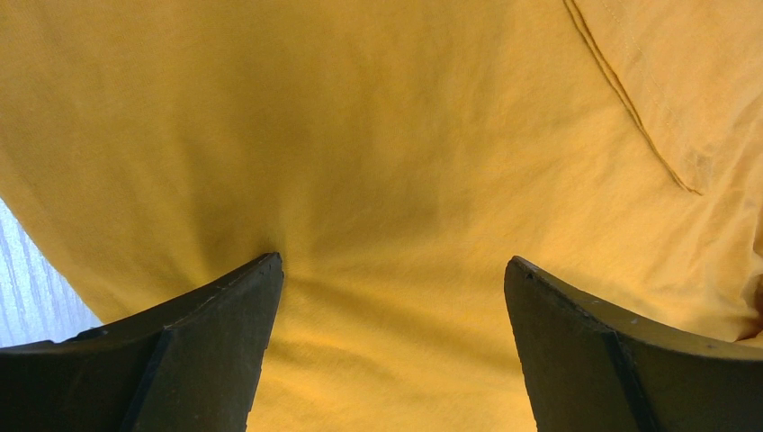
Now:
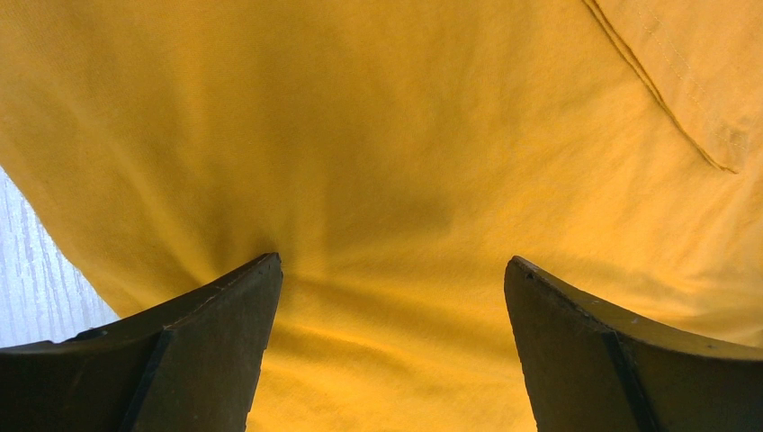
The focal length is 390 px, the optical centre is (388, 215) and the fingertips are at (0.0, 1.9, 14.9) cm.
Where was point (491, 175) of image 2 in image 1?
[487, 186]
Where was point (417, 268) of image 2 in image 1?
[413, 273]
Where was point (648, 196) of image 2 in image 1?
[625, 213]
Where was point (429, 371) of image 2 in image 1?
[415, 379]
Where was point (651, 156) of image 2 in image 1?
[629, 176]
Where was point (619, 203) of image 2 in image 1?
[599, 218]
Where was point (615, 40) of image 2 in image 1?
[604, 66]
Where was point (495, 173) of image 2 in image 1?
[490, 184]
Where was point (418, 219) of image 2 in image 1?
[417, 225]
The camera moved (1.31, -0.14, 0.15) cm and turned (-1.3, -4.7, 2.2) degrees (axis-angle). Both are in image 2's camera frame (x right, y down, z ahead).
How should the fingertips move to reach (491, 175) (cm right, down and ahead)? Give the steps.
Match in image 1: (487, 186)
Lens distortion: small
Without the rotation = (487, 186) rotated by (1.3, 4.7, -2.2) degrees = (521, 172)
Disparity in x = 521 − 491 = 30 px
Pixels from centre = 521 − 388 = 133 px
Depth = (focal length × move right − pixels from centre × move ahead) / disparity = (390 × 1.31 − 133 × 0.15) / 30 = (510.9 − 19.95) / 30 = 490.95 / 30 = 16.4 cm
Right of the camera = (x − centre x) × depth / focal length = (491 − 388) × 16.4 / 390 = 4.3 cm
Down from the camera = (y − centre y) × depth / focal length = (175 − 215) × 16.4 / 390 = -1.7 cm
Offset = (right, down, depth) − fingertips = (4.3, -1.7, 16.4) − (0.0, 1.9, 14.9) = (4.3, -3.6, 1.5) cm
If I closed now, would that point be between the fingertips? no
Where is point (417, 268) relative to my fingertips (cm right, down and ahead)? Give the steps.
Match in image 1: (413, 273)
Lens distortion: small
Without the rotation = (413, 273) rotated by (1.3, 4.7, -2.2) degrees = (447, 263)
Disparity in x = 447 − 417 = 30 px
Pixels from centre = 447 − 388 = 59 px
Depth = (focal length × move right − pixels from centre × move ahead) / disparity = (390 × 1.31 − 59 × 0.15) / 30 = (510.9 − 8.85) / 30 = 502.05 / 30 = 16.7 cm
Right of the camera = (x − centre x) × depth / focal length = (417 − 388) × 16.7 / 390 = 1.2 cm
Down from the camera = (y − centre y) × depth / focal length = (268 − 215) × 16.7 / 390 = 2.3 cm
Offset = (right, down, depth) − fingertips = (1.2, 2.3, 16.7) − (0.0, 1.9, 14.9) = (1.2, 0.4, 1.8) cm
If I closed now, would that point be between the fingertips? maybe
